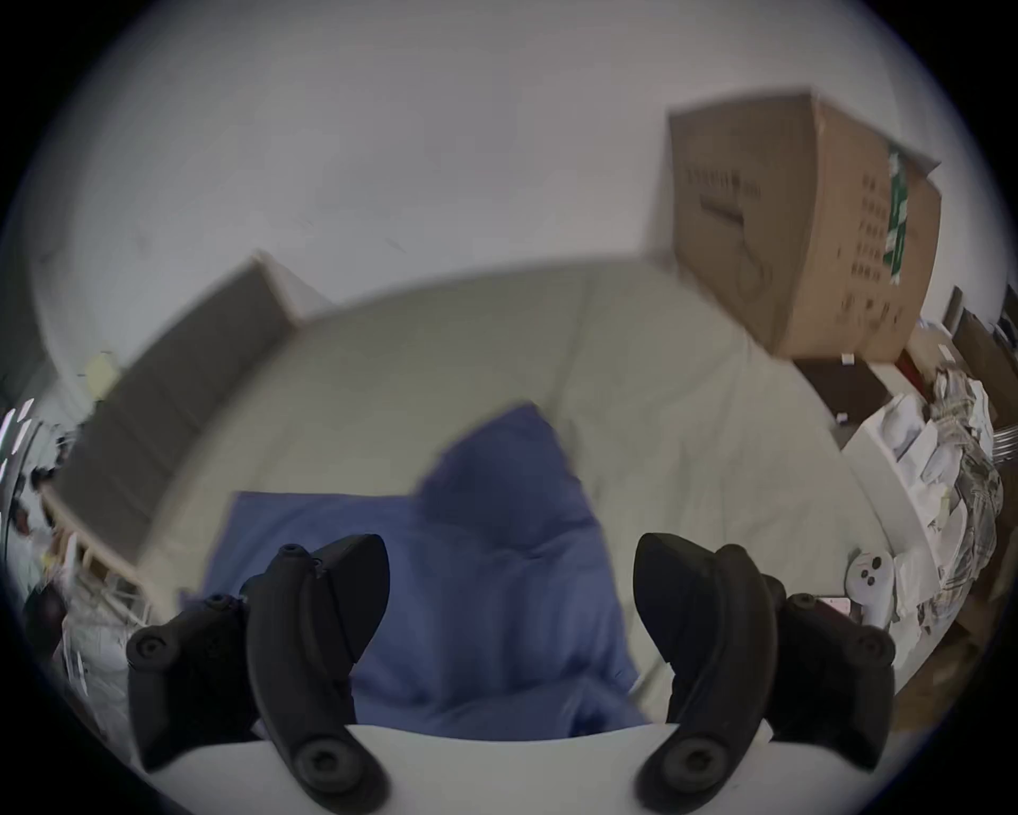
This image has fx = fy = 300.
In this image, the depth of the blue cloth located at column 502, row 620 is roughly 22 cm.
